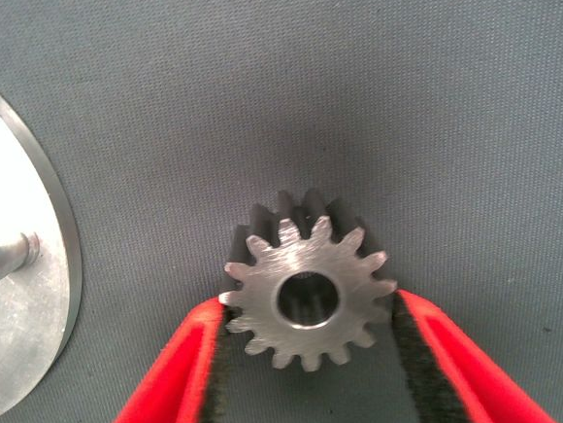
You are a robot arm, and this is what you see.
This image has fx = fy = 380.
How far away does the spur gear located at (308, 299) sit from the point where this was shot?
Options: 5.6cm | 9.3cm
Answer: 9.3cm
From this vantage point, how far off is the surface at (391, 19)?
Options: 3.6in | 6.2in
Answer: 3.6in
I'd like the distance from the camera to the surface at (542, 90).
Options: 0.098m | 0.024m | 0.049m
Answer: 0.098m
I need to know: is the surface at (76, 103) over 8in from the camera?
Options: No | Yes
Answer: No
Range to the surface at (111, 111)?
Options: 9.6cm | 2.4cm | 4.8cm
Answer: 9.6cm
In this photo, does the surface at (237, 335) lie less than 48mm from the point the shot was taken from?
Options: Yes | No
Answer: No
